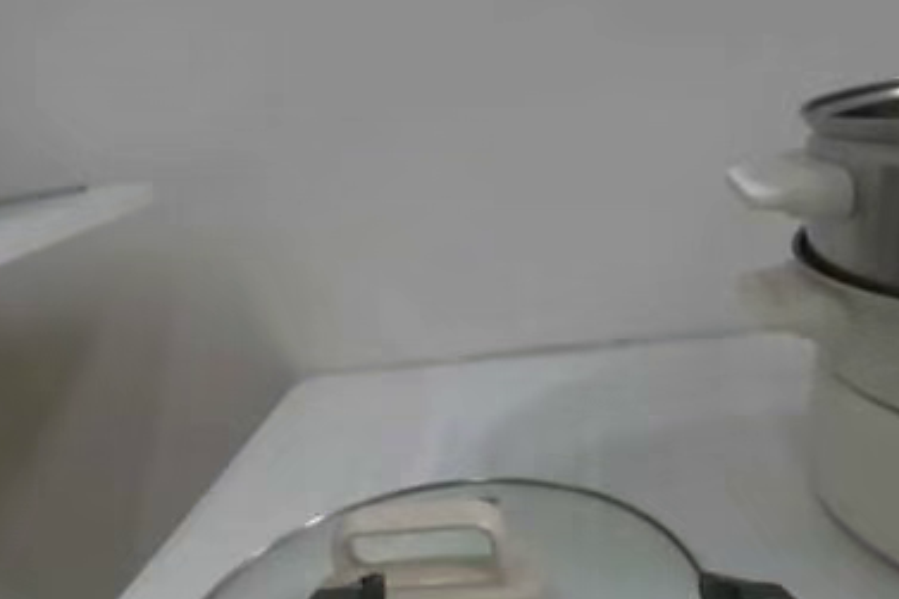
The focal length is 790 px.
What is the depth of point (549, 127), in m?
0.676
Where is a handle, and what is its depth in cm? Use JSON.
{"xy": [807, 187], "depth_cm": 35.6}
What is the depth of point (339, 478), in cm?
57.5
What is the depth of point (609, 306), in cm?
73.4
